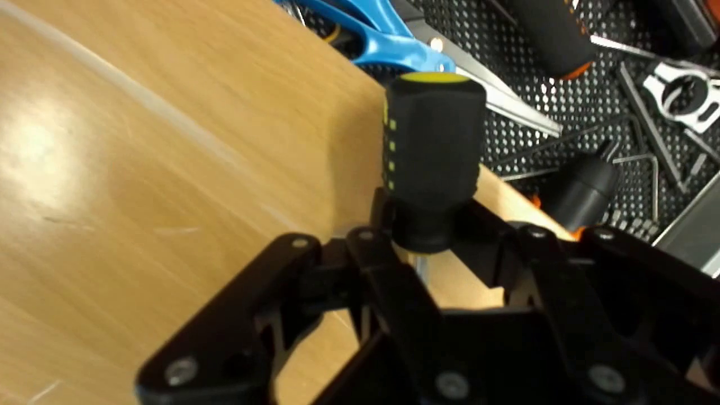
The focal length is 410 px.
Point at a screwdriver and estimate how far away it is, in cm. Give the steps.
Location: (435, 141)
Edge pixels: (427, 253), (437, 73)
Span in pixels = sqrt((437 - 427)**2 + (253 - 73)**2) = 180 px
Real span ~ 6.3 cm
Depth = focal length * real span / span in pixels = 410 * 6.3 / 180 = 14.3 cm
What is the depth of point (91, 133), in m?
0.16
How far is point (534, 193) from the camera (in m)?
0.37
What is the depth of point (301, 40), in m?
0.15
